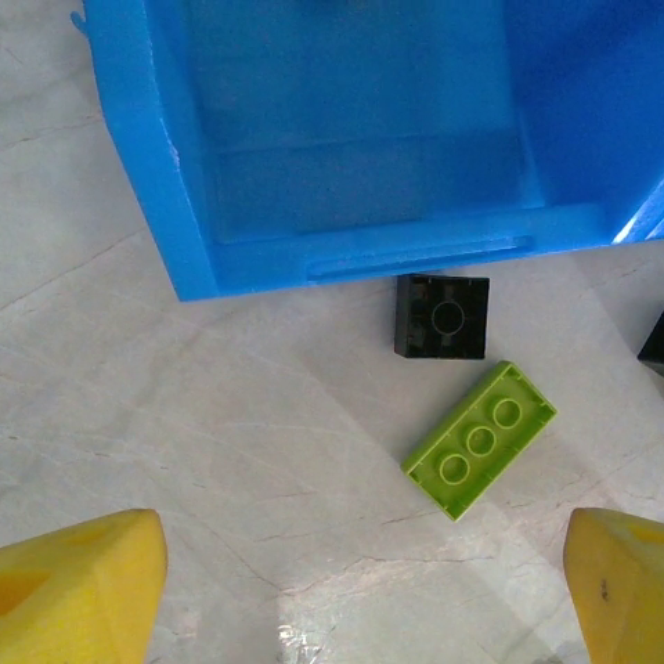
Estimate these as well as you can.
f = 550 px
[request] Turning the camera which way, left or right, would succeed in moving the black lego near <441, 317> toward the centre of the frame? Return JSON.
[reply] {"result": "right"}
[request] Pulling the green lego near <482, 440> to centre it in the picture: is the leading edge its right or left side? Return JSON.
[reply] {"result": "left"}
